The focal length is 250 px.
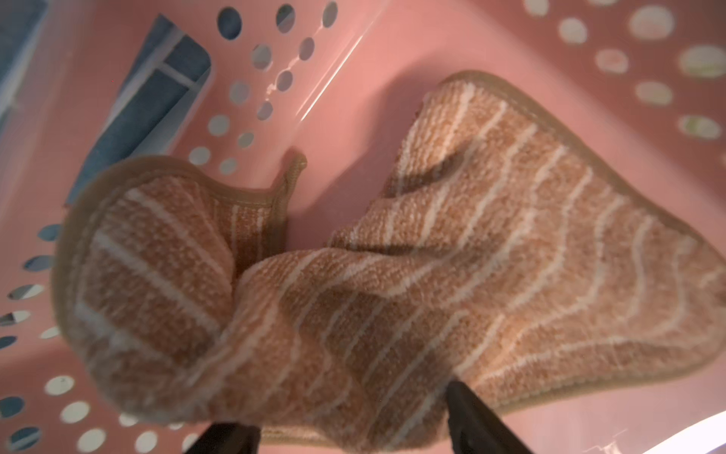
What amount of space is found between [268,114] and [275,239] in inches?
2.18

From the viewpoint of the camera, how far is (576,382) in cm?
9.6

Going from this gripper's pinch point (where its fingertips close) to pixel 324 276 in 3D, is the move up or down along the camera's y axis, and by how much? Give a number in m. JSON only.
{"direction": "up", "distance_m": 0.037}

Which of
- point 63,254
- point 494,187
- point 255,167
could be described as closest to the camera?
point 63,254

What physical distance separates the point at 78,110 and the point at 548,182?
15.1 cm

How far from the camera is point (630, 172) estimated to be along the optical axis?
9.1 centimetres

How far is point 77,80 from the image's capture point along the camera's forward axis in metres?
0.07

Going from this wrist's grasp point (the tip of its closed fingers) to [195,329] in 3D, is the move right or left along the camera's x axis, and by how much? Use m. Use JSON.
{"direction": "left", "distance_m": 0.046}

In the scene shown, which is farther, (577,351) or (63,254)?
(577,351)

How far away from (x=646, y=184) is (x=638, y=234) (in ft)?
0.06

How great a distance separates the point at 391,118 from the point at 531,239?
0.07 meters

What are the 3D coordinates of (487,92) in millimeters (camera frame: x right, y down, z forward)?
(44, -46, 86)

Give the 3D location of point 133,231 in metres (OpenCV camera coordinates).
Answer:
(-0.061, -0.001, 0.069)

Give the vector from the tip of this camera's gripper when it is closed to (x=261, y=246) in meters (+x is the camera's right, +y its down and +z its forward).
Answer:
(-0.046, -0.046, 0.027)

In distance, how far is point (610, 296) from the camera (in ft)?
0.27

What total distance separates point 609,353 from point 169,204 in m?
0.16

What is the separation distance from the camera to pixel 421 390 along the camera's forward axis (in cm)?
9.0

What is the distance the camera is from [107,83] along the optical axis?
0.252ft

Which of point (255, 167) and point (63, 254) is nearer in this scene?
point (63, 254)

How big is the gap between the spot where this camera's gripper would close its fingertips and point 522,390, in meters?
0.06

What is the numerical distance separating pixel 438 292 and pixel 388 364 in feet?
0.10

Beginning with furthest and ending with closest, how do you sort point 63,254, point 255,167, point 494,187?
point 255,167, point 494,187, point 63,254

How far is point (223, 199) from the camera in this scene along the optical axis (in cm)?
10.7

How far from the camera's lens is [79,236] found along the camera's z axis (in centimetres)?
6.5

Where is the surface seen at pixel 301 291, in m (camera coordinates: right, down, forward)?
(-0.020, 0.019, 0.091)

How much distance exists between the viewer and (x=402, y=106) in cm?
11.3

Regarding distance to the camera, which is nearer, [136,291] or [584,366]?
[136,291]
